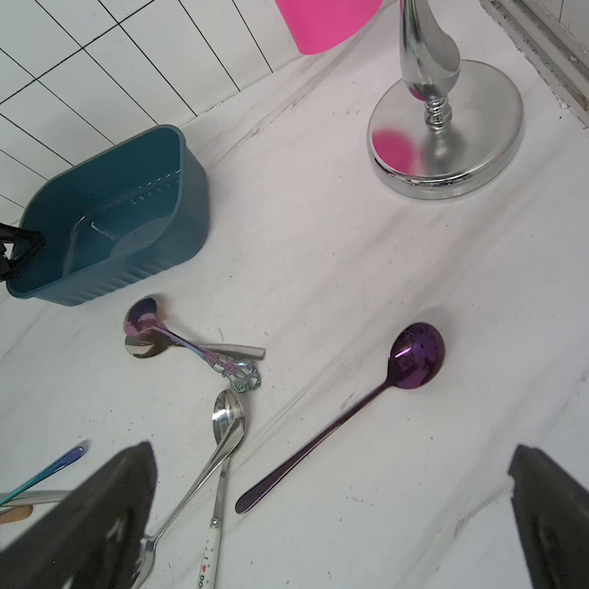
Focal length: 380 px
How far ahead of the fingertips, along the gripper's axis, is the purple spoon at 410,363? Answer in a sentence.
The remaining forward travel before the fingers are even with the purple spoon at 410,363 is 153 mm.

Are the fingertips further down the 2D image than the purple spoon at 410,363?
Yes.

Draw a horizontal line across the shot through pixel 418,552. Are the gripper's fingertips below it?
No.

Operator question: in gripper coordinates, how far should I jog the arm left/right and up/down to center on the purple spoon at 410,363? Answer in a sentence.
The alignment correction needed for the purple spoon at 410,363 in the gripper's frame is 57 mm right and 104 mm down.

